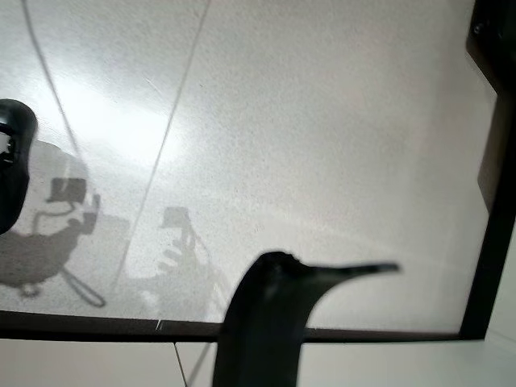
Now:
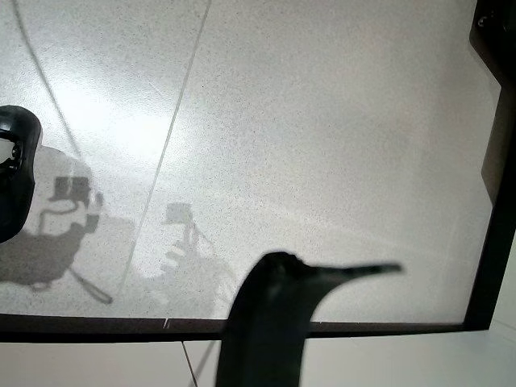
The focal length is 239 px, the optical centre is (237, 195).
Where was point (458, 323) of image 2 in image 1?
[454, 332]
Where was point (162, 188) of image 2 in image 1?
[158, 186]
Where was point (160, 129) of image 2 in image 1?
[157, 127]
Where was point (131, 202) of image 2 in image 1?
[126, 200]
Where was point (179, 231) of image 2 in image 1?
[175, 231]
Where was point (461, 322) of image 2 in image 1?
[457, 331]
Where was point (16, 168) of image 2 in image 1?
[11, 161]
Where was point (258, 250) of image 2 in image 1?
[254, 252]
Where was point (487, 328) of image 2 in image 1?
[483, 338]
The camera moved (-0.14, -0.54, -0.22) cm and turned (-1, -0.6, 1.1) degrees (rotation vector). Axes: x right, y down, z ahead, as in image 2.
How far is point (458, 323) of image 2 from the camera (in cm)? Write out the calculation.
Match in image 1: (454, 332)
Lens distortion: small
With the camera's turn undone = (454, 332) rotated by (1, 0.6, -1.1) degrees = (459, 324)
Disparity in x = 459 - 458 = 1 px, too small to triangulate
Estimated depth ≈ 56.0 cm
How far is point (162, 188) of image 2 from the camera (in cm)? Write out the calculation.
Match in image 1: (158, 186)
Lens distortion: small
With the camera's turn undone = (158, 186) rotated by (1, 0.6, -1.1) degrees = (161, 183)
Disparity in y = 183 - 188 = -5 px, too small to triangulate
Estimated depth ≈ 30.6 cm
